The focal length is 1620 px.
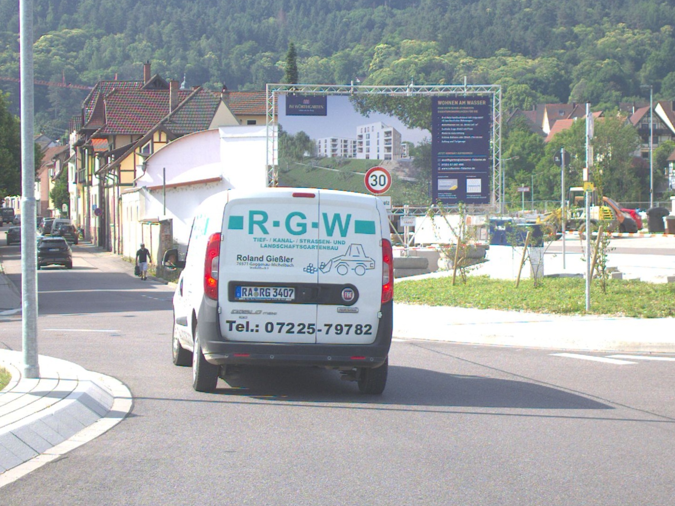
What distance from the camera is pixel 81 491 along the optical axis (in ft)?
29.4

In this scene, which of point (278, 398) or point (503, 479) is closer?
point (503, 479)

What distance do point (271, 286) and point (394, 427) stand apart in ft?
6.25

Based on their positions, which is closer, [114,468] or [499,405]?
[114,468]

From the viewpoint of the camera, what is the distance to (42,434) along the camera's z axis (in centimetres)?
1068

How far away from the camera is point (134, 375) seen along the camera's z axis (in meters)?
16.1

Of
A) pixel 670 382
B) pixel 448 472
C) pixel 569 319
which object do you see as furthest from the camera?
pixel 569 319

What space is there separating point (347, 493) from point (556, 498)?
119 cm

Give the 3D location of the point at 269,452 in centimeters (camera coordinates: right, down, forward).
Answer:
(-45, 131, 1069)

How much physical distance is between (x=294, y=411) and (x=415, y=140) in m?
32.2

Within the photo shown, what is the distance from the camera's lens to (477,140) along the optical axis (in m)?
45.3

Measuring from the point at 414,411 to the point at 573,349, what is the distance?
7700mm

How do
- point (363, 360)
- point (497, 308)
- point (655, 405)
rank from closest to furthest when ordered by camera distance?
point (363, 360)
point (655, 405)
point (497, 308)

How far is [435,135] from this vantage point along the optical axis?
45207 mm

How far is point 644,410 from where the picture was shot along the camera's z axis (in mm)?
14278

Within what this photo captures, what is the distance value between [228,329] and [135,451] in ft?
10.2

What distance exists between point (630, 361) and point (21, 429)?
10.3m

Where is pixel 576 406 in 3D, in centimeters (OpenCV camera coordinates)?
(213, 136, 1447)

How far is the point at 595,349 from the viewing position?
20.8 meters

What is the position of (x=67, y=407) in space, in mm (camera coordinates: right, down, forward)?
(-1986, 1127, 11899)

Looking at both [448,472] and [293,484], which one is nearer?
[293,484]

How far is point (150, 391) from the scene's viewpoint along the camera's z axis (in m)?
14.5

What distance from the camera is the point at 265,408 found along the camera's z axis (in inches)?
532
